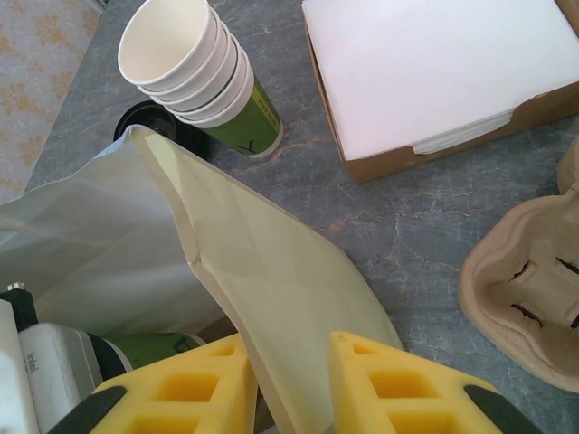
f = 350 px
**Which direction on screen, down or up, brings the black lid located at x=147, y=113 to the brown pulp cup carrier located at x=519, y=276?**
down

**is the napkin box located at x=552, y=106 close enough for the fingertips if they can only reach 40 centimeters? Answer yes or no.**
yes

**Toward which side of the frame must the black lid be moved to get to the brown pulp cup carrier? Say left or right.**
right

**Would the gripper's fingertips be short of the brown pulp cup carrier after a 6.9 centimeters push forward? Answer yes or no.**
yes

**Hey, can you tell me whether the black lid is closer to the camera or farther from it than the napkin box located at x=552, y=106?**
farther

